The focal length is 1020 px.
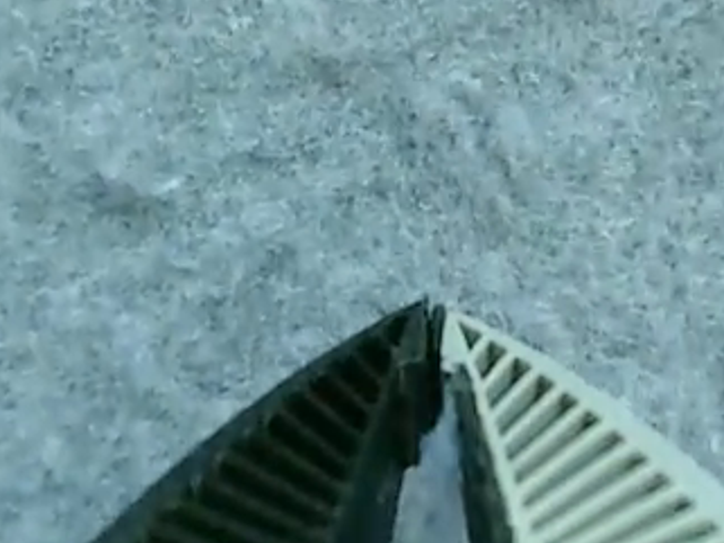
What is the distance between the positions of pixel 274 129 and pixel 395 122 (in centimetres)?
1.7

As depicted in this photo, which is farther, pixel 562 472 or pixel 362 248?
pixel 362 248

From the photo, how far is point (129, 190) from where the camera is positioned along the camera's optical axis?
0.148 metres

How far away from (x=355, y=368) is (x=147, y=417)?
0.039 metres

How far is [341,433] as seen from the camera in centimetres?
10.8

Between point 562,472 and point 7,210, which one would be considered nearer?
point 562,472

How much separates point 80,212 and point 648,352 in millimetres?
81

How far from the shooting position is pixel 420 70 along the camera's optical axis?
0.142m

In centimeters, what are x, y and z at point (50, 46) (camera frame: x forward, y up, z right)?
(15.3, 3.3, -4.5)

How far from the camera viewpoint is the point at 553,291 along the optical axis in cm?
13.6

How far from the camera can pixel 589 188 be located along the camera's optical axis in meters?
0.137

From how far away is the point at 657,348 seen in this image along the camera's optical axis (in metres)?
0.133

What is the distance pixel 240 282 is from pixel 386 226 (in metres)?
0.022

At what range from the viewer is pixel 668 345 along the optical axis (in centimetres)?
13.3

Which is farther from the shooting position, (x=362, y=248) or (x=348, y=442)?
(x=362, y=248)

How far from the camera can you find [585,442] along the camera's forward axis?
0.325 ft

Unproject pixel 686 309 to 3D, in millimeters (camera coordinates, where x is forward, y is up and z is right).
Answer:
(133, -5, 43)

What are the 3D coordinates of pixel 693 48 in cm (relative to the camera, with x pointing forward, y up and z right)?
(13.5, 3.1, 4.6)

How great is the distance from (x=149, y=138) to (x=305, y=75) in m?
0.024

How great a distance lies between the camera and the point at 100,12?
152 millimetres

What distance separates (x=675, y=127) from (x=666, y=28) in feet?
0.047
